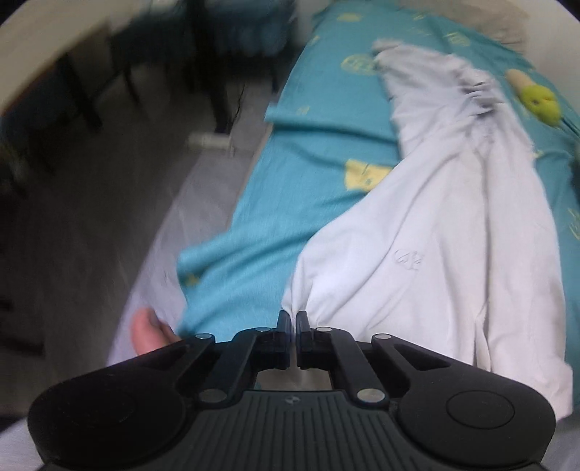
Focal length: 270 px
Prompt: How far is the surface at x=175, y=36 from me, looking through this camera? Tell me briefly.
Response: Approximately 73.9 cm.

Prompt: What distance separates the surface at x=455, y=115 from the camera? Tell me briefly.
Response: It's about 29.7 cm away.

Prompt: the surface at x=338, y=151 further than 50 cm from cam
Write 1 for yes and 0 for no.
Response: 0

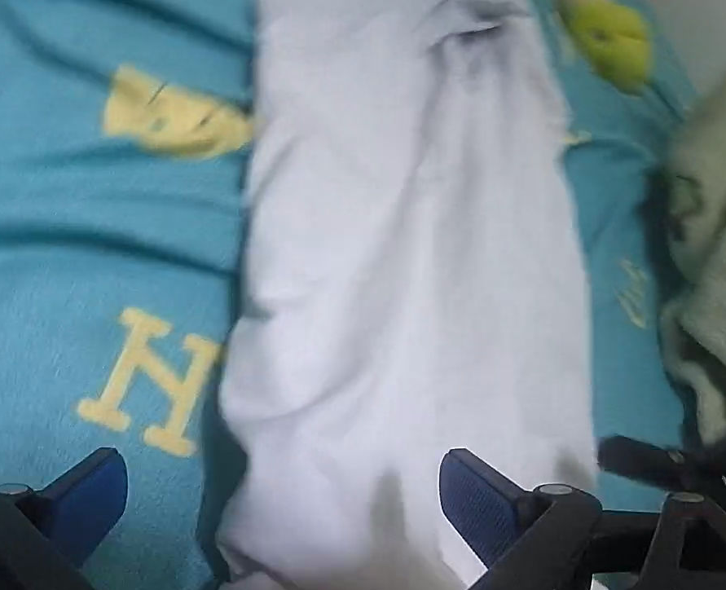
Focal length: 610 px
Prompt: How far is the surface at x=191, y=103 from me, looking through this camera? Tell me briefly.
Response: Approximately 25.8 cm.

Prompt: What distance separates the surface at x=66, y=86 from the camera? Tell me briefly.
Response: It's about 22.9 cm away.

Prompt: the surface at x=593, y=147 further than 70 cm from cam
Write 1 for yes and 0 for no.
Response: 0

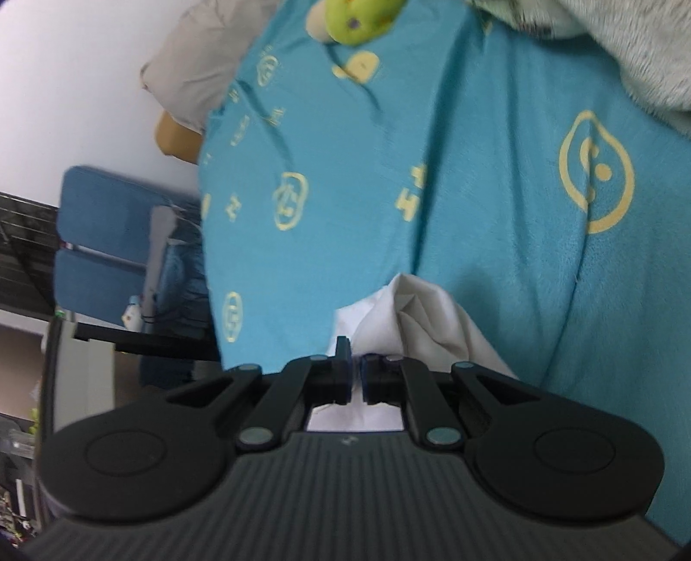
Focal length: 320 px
Prompt: How far is the surface at x=105, y=141 from me, looking through this camera? Tell me briefly.
Response: Approximately 89.5 cm.

Prompt: What distance separates the surface at x=229, y=314 from the camera? Tell me briefly.
Response: It's about 47.9 cm away.

Prompt: the surface at x=203, y=36 further than 150 cm from cam
Write 1 for yes and 0 for no.
Response: 0

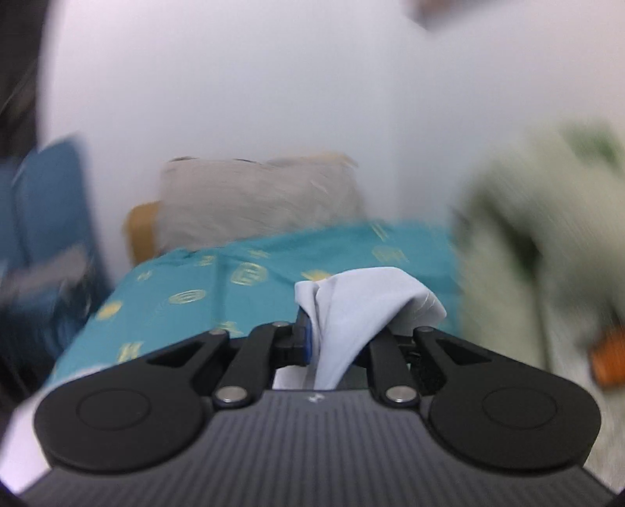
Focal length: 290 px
Prompt: How far is the surface at x=300, y=145 from me, looking through this camera? Tell me briefly.
Response: Approximately 108.5 cm.

Prompt: What distance separates the surface at x=290, y=221 from the camera? Tell me briefly.
Response: It's about 86.3 cm away.

Prompt: the surface at x=143, y=364 further than 15 cm from cam
Write 1 for yes and 0 for no.
Response: 0

